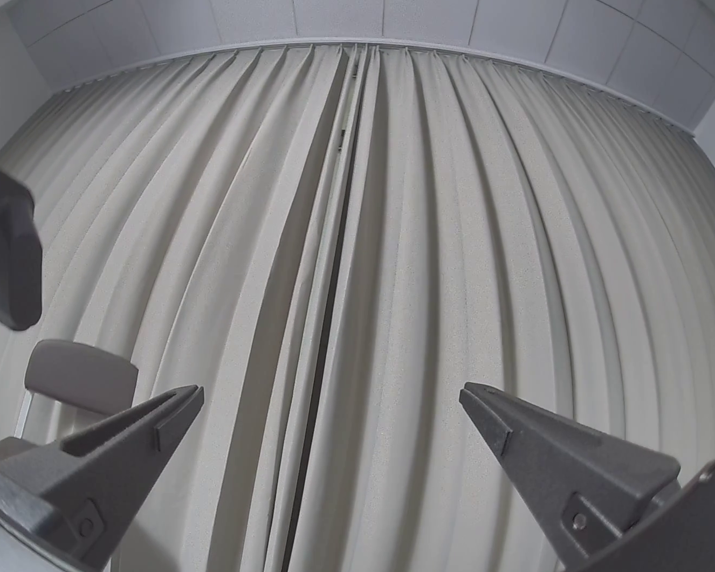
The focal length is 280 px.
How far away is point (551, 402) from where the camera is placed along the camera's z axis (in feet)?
2.05

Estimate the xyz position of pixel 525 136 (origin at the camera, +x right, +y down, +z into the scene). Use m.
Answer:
(0.784, -0.652, 1.062)

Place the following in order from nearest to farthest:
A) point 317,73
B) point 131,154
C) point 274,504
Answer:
point 274,504, point 131,154, point 317,73

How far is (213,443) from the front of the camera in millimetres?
596

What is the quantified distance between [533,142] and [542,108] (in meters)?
0.43

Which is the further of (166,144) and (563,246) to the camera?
(166,144)

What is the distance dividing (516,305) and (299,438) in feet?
2.18

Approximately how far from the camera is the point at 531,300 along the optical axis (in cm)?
74.6

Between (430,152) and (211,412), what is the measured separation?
1159 millimetres

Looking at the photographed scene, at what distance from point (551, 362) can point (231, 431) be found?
818 mm

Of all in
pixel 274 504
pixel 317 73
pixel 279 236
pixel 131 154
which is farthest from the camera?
pixel 317 73

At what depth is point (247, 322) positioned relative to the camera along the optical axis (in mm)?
707

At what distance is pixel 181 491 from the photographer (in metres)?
0.56

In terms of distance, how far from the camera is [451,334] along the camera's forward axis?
0.75 m

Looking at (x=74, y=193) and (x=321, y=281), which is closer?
(x=321, y=281)

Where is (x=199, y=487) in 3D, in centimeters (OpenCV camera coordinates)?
(-38.1, 52.4, 56.2)

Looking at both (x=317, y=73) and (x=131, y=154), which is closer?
(x=131, y=154)

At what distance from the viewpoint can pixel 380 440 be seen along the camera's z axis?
0.62m

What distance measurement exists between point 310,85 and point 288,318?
1.29 m

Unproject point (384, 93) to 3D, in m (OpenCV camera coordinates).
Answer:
(0.155, -0.958, 1.208)

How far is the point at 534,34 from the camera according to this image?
123.1 cm

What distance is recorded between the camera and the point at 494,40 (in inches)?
52.53

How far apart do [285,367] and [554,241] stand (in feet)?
3.08
